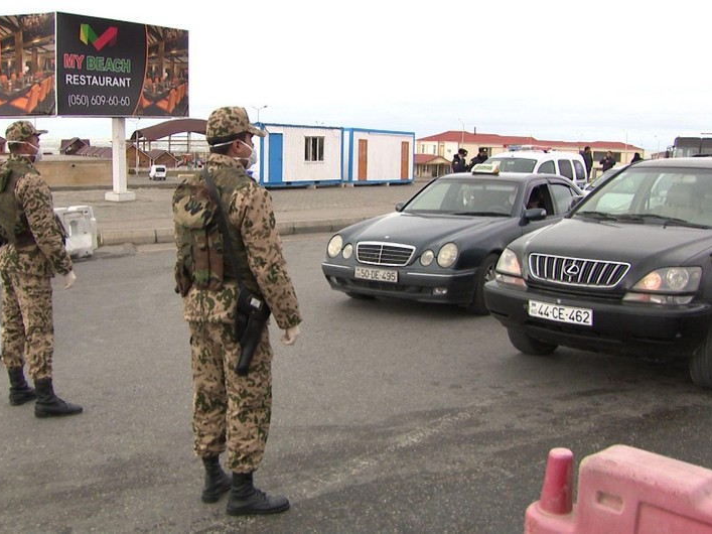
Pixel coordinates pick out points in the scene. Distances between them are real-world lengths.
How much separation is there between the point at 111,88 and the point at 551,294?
17.4 metres

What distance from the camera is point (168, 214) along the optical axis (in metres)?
17.4

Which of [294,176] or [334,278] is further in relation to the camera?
[294,176]

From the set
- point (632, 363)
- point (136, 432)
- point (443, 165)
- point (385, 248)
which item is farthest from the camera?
point (443, 165)

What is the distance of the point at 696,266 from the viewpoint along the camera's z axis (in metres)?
5.24

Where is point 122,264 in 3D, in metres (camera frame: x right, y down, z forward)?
(-3.39, -0.04, 11.41)

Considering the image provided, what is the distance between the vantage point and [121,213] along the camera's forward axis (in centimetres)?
1774

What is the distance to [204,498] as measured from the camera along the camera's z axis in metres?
3.78

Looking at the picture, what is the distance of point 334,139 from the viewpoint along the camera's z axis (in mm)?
30374

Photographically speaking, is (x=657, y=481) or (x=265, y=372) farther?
(x=265, y=372)

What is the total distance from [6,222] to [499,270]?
11.5 ft

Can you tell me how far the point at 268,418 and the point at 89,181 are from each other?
2590cm

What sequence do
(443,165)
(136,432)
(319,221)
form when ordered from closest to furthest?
(136,432), (319,221), (443,165)

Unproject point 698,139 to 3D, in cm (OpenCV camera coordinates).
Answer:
(1287, -479, 2956)

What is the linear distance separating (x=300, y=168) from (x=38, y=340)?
24.3 m

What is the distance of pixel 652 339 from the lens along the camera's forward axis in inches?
203

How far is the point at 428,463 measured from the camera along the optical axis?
4.23m

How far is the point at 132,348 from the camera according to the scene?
6.68 metres

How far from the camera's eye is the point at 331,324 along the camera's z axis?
7.55 m

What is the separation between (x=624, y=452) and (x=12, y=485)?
3043 mm

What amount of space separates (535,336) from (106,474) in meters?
3.08

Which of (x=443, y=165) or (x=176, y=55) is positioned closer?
(x=176, y=55)

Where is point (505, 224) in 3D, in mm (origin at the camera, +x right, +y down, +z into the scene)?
(1574, -452, 8300)
